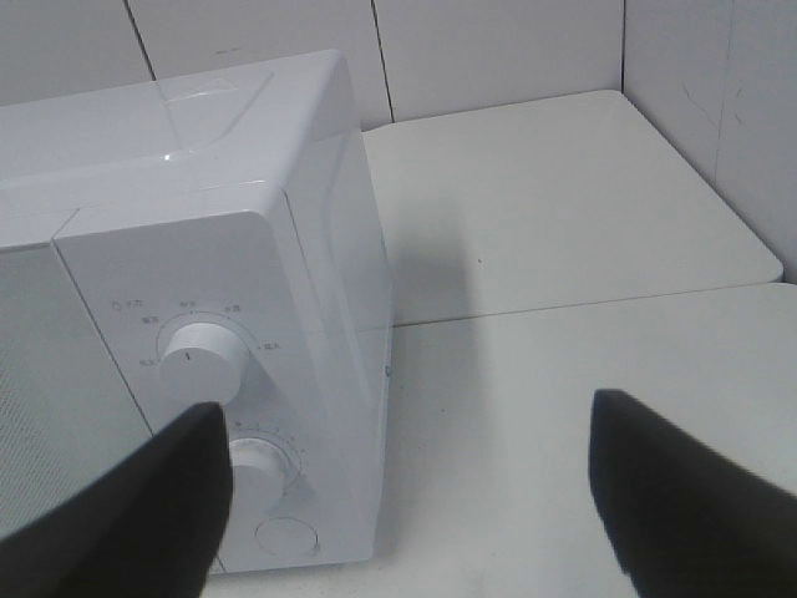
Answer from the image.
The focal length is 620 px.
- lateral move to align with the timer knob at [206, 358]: left 0.08 m
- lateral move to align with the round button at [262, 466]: left 0.07 m
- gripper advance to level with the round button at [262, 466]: 0.16 m
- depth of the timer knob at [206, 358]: 0.27 m
